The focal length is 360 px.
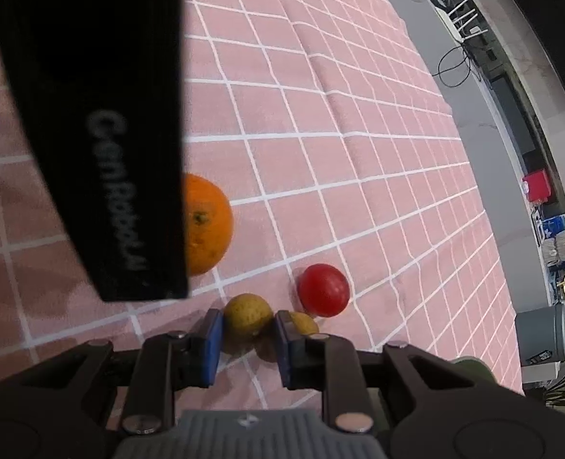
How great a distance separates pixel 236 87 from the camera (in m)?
0.23

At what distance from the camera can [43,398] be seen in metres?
0.05

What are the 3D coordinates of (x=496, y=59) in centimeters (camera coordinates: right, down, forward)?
(110.7, -85.3, 146.0)

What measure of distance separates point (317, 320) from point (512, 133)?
1.85 m

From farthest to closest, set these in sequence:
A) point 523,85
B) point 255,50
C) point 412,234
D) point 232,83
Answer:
1. point 523,85
2. point 412,234
3. point 255,50
4. point 232,83

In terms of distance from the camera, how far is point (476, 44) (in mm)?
1479

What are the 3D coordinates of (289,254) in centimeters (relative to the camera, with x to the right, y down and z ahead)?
(0.4, 1.5, 21.5)

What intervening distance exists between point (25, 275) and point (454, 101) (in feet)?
5.69

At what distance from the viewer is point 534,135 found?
144.9 centimetres

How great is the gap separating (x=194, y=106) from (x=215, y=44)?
6.2 centimetres

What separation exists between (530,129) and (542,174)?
0.794ft

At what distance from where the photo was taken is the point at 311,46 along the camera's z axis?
11.94 inches

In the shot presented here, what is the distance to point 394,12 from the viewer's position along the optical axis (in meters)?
0.53

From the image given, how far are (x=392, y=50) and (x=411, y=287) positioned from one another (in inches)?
13.27

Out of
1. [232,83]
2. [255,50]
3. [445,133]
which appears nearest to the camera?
[232,83]

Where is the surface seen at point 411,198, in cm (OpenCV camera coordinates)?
(12.6, -3.0, 33.7)

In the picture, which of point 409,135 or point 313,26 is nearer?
point 313,26

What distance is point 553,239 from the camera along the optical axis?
1403 millimetres

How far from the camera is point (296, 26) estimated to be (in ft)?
0.98

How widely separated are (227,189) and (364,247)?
0.12 m

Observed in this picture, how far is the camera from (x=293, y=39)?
289mm

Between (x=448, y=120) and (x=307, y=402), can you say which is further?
(x=448, y=120)

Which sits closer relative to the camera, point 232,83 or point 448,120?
point 232,83
